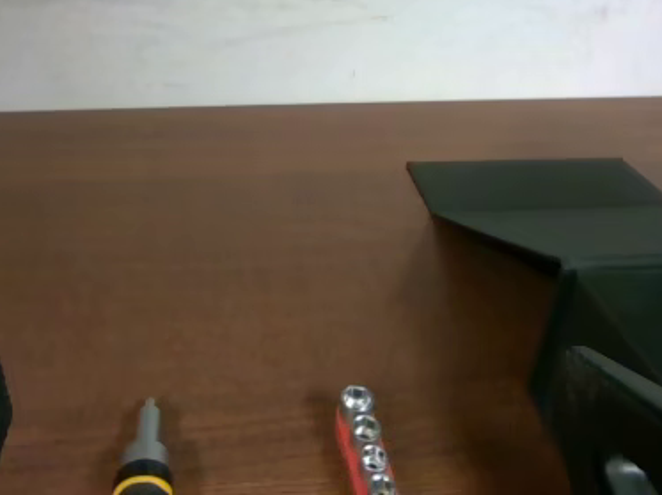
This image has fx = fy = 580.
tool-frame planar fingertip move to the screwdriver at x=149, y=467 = left: 0.055 meters / down: 0.143 meters
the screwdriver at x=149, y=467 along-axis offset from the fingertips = 0.091 meters
